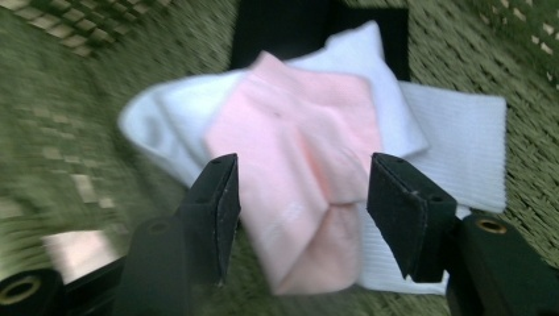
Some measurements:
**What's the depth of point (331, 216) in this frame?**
13.6 cm

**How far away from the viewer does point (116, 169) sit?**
16.4 cm

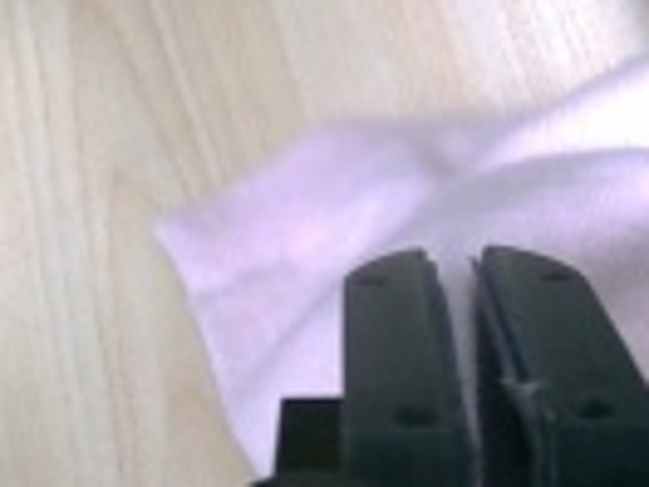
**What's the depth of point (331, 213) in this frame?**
18.9 cm

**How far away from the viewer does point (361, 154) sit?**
19.1 cm

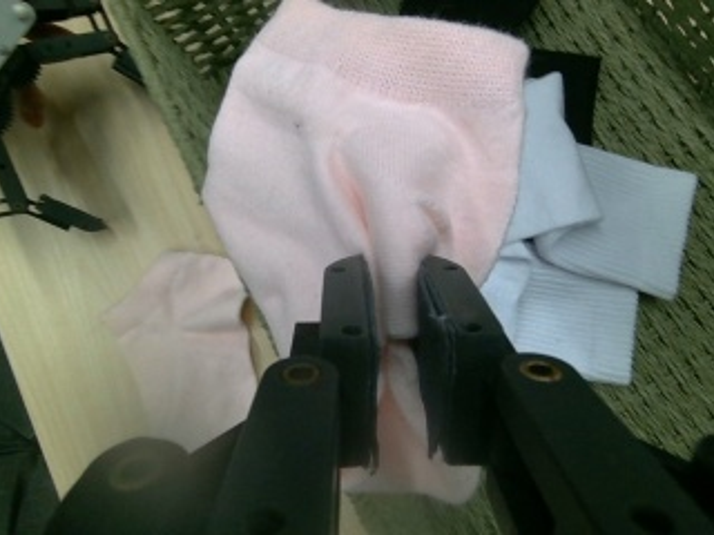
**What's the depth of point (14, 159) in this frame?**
33.2 cm

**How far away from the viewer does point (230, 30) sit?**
28.3 cm

